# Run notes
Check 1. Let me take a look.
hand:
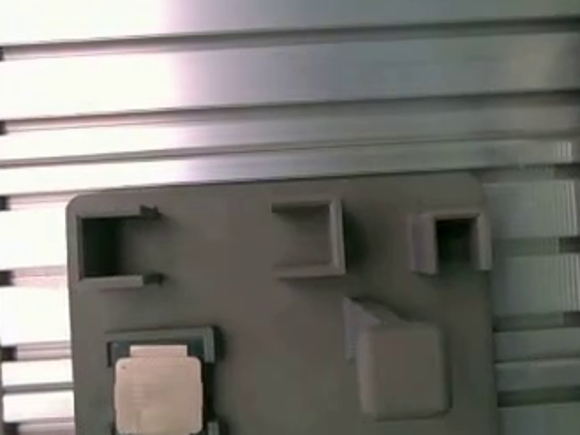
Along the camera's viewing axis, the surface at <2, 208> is 15 in out.
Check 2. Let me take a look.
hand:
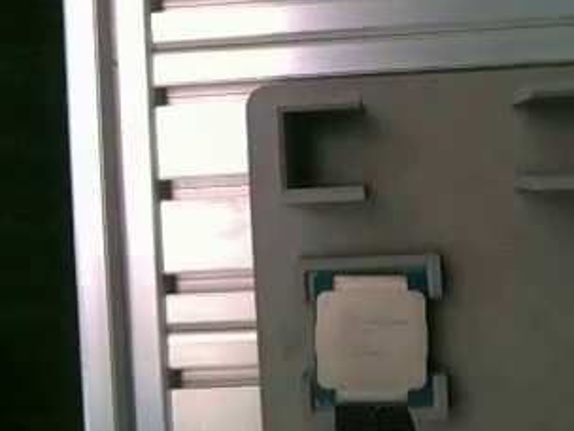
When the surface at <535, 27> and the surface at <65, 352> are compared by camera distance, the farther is the surface at <65, 352>.
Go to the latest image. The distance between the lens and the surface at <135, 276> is 13 in.
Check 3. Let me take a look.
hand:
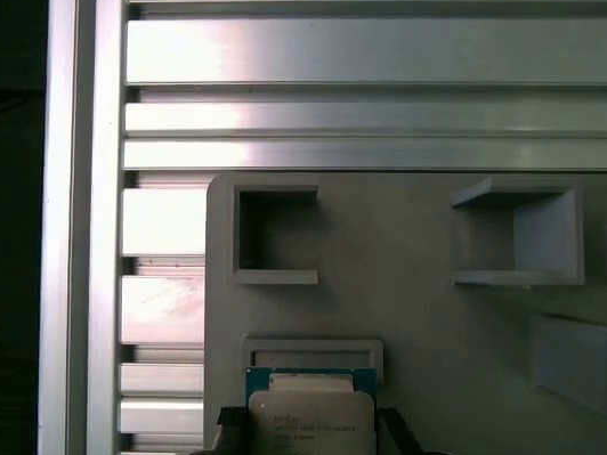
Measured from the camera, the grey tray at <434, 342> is 8 in away.
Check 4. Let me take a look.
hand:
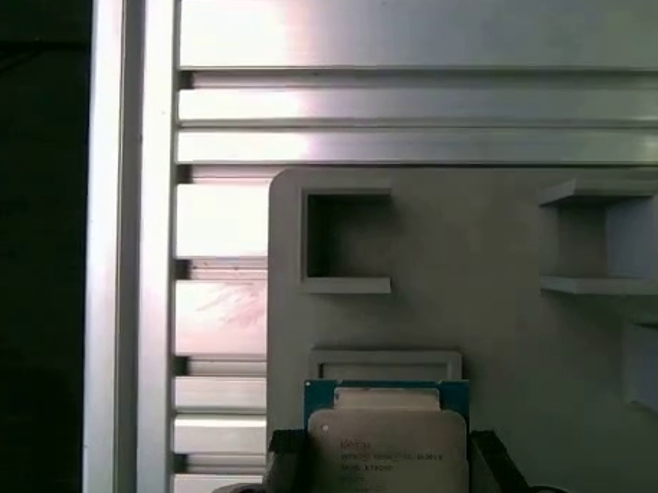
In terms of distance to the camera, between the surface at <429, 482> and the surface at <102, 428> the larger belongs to the surface at <102, 428>.
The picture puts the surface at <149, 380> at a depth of 9 in.
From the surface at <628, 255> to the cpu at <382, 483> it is 5 in.
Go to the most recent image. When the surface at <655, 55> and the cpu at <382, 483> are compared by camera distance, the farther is the surface at <655, 55>.
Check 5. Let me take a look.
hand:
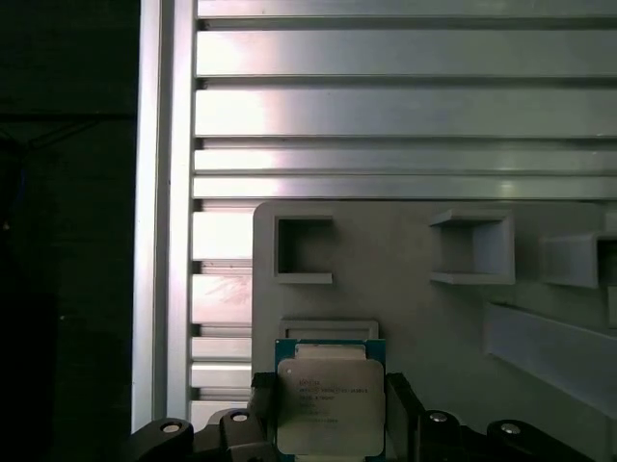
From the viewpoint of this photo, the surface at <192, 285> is 10 in away.
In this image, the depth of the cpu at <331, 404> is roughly 6 in.
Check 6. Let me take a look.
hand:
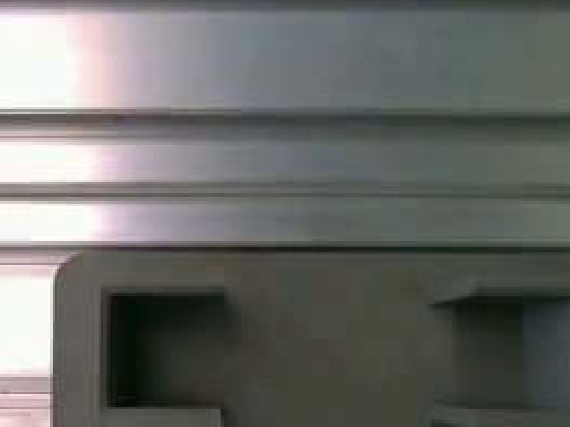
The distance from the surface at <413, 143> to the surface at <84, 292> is 4 in.
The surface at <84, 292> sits 10 in from the camera.
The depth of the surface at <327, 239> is 10 in.
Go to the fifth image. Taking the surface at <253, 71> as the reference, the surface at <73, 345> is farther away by 32 in.
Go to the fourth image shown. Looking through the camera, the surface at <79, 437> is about 42 in away.
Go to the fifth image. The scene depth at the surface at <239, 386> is 9 in.
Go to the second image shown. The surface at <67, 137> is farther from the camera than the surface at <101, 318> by 34 in.
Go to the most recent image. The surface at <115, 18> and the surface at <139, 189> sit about 2 in from each other.
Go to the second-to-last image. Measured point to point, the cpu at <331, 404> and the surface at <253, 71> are 8 in apart.
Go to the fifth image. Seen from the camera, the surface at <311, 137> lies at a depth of 10 in.
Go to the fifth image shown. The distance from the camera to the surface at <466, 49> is 10 in.
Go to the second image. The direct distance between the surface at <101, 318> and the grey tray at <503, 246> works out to 7 in.
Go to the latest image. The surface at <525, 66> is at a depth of 11 in.
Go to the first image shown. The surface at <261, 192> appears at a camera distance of 14 in.
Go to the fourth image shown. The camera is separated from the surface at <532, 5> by 9 in.
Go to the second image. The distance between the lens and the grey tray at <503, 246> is 12 in.
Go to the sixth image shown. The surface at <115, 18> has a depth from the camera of 10 in.
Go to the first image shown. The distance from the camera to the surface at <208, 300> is 14 in.
